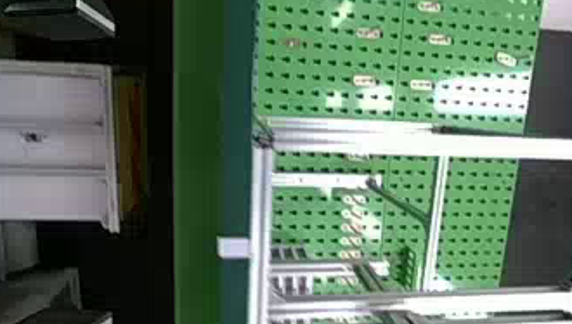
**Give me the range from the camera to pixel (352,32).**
About 120.2 centimetres.

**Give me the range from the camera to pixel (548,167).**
About 144.6 centimetres.

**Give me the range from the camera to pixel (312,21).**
About 118.2 centimetres.

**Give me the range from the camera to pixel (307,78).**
About 120.6 centimetres.

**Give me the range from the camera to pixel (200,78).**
About 45.1 centimetres.

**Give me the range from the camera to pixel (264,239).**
About 40.1 centimetres.

